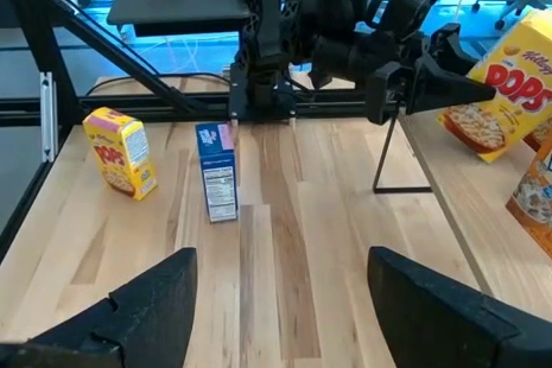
**Question:** For the yellow cereal box at (x=115, y=131) to come late in a sideways sweep across the picture, which side should the sweep start on, right or left?
**Answer:** Right.

**Question:** If someone looks at this photo as it is, which side, right or left, should they search for the yellow cereal box at (x=115, y=131)?
**Answer:** Left.

